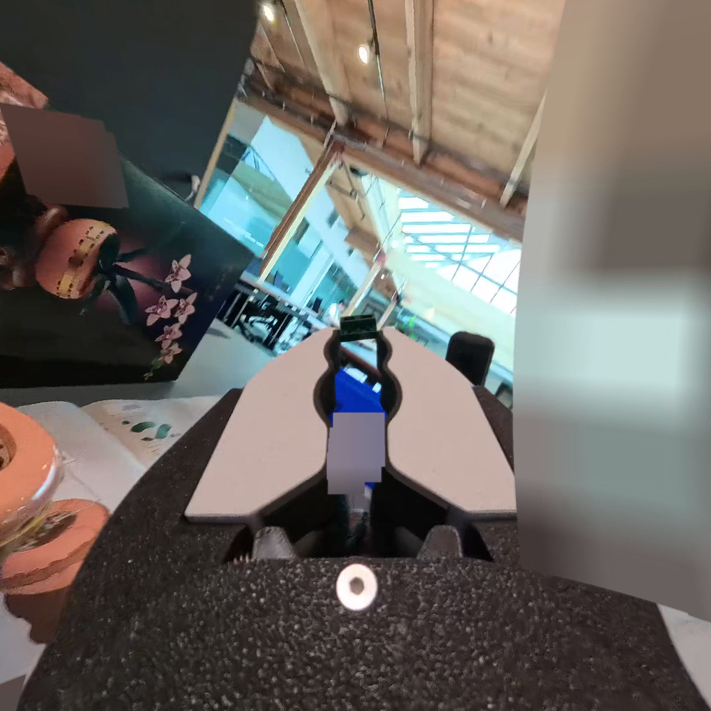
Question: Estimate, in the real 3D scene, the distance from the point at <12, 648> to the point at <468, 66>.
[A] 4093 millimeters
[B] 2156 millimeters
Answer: A

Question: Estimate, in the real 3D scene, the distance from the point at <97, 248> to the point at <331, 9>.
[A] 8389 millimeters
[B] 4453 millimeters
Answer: B

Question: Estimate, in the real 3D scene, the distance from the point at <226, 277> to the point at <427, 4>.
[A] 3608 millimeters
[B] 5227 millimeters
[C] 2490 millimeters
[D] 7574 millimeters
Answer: A

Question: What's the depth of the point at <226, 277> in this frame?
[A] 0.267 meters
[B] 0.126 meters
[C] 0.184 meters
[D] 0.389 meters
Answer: D

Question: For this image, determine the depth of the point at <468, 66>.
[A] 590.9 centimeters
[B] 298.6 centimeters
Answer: B

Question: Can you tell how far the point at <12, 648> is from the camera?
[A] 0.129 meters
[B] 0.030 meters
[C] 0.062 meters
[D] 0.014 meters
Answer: A

